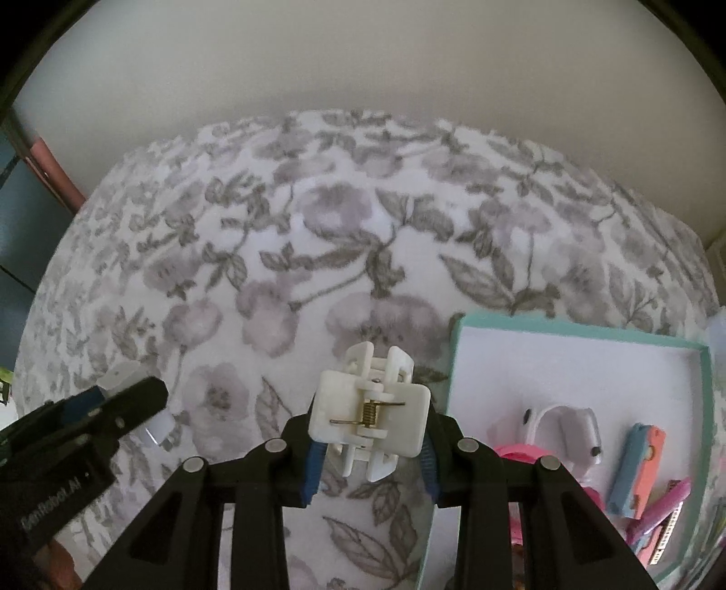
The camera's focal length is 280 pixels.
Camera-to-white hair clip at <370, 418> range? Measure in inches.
3.3 inches
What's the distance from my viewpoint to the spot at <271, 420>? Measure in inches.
6.6 inches
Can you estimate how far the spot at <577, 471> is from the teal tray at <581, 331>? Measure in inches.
3.5 inches
